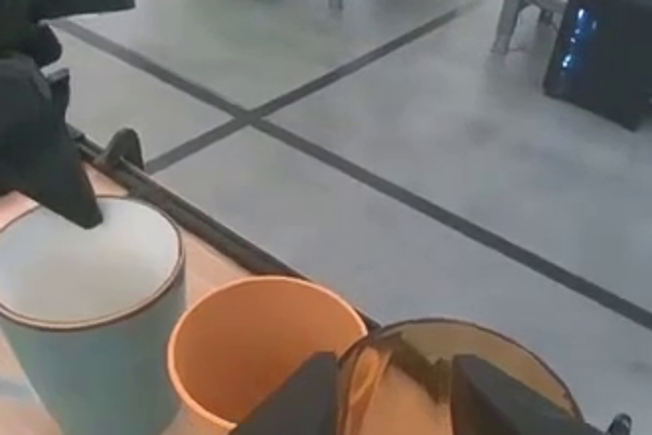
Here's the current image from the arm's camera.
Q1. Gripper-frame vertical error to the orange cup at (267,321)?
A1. 7.4 centimetres down

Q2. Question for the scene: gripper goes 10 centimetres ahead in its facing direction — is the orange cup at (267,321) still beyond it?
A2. yes

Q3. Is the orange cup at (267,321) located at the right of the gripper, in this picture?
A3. no

